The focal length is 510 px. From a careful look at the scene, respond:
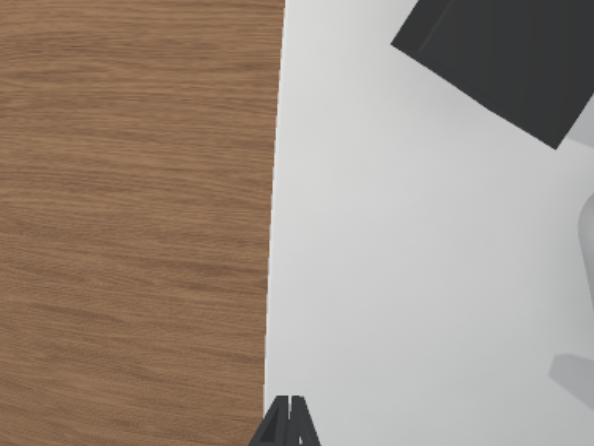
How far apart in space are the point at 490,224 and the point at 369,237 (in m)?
0.062

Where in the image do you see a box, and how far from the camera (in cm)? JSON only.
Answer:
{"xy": [527, 29], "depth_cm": 13.1}

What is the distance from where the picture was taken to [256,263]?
1.081 metres

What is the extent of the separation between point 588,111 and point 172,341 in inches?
43.90

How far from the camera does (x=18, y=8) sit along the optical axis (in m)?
0.904

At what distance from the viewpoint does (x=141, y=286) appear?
112.6 cm

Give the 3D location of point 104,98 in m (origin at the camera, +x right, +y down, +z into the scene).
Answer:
(-0.397, -0.255, 0.969)

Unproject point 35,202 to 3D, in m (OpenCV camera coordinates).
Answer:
(-0.609, -0.048, 1.069)

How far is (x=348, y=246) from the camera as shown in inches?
9.80

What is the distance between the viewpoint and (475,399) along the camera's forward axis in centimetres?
28.1

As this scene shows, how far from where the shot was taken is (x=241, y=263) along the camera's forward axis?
108.3 centimetres

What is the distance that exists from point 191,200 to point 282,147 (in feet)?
2.733

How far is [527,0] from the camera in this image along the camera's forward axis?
12.8 cm

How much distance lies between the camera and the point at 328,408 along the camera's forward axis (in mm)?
290
